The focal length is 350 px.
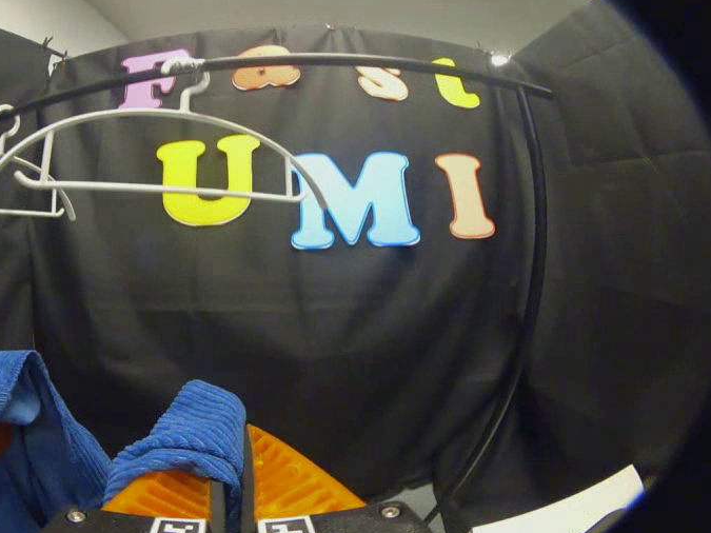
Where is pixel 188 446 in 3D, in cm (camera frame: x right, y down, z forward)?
(-5.2, 7.2, 9.1)

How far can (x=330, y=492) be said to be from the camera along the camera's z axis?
3.30 inches

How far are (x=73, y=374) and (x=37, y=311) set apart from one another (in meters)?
0.256

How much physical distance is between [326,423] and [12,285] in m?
1.007

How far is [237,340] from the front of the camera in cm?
79.8

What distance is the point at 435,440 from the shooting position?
1012 millimetres

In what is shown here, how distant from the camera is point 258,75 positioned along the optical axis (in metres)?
0.937

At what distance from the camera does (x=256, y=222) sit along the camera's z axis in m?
0.845

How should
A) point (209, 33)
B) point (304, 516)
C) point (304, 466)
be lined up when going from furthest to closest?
point (209, 33) → point (304, 466) → point (304, 516)

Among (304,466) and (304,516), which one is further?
(304,466)

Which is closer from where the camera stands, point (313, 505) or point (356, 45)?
point (313, 505)

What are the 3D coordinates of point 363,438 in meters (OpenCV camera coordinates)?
(0.067, 0.559, 0.881)

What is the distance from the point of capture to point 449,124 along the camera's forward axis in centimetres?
103.2

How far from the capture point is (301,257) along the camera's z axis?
0.857m

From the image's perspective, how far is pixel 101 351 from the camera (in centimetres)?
69.8

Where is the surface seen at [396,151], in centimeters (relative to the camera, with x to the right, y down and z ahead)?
(14.7, -38.6, 97.5)

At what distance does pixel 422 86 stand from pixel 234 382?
1.229 metres

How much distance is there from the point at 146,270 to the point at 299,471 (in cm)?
85.4

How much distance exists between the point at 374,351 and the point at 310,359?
0.574 ft

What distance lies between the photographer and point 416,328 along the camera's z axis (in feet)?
3.041

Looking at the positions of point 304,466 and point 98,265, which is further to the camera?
point 98,265

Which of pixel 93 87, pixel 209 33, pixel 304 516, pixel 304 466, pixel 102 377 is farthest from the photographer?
pixel 209 33

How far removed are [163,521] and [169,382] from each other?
0.854 m
